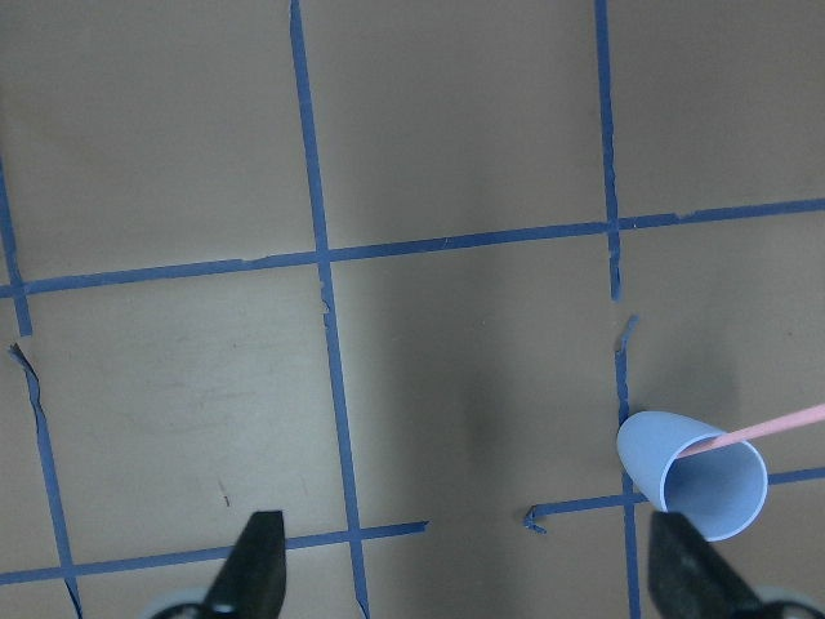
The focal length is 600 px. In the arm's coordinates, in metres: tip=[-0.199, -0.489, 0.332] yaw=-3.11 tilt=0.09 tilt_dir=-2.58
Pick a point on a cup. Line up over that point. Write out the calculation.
Cup: pixel (717, 486)
Where the gripper would land: (403, 354)
Gap right in the image ≈ 0.236 m
Gap up in the image ≈ -0.103 m
Image right, in the arm's axes = (cos(yaw), sin(yaw)) = (cos(-3.11), sin(-3.11)) = (-1.000, -0.032)
Image up, in the arm's axes = (-sin(yaw), cos(yaw)) = (0.032, -1.000)
Move = gap right · image right + gap up · image up = 0.236 · (-1.000, -0.032) + (-0.103) · (0.032, -1.000) = (-0.239, 0.095) m
New position = tip + move = (-0.199, -0.489) + (-0.239, 0.095) = (-0.438, -0.394) m
Distance to move = √((-0.239)² + 0.095²) = 0.257 m
Lined up before the move (within 0.02 m)? 0.257 ≥ 0.02, so no
